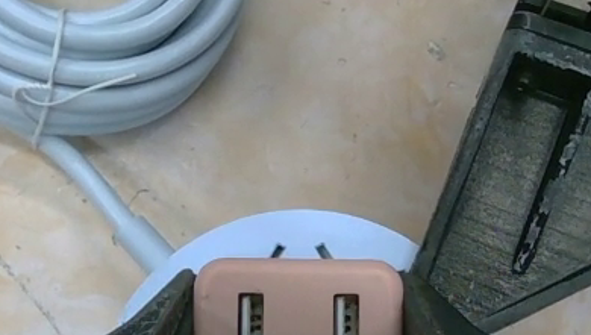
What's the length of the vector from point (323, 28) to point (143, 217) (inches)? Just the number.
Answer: 3.8
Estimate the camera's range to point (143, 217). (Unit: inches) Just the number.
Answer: 8.7
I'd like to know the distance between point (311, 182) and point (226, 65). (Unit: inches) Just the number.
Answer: 2.0
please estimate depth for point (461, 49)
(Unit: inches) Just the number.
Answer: 10.2
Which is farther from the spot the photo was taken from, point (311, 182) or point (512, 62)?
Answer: point (311, 182)
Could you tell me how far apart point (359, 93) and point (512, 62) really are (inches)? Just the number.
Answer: 3.8
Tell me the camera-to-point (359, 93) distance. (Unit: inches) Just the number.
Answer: 9.7
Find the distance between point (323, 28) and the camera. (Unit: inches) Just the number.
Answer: 9.7
